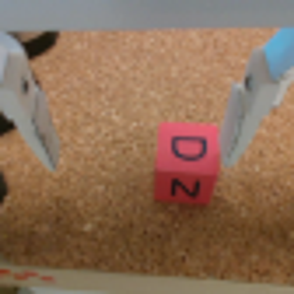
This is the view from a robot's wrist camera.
- Would you mind estimating how wide the pink block is? No need to be exact.
- about 3cm
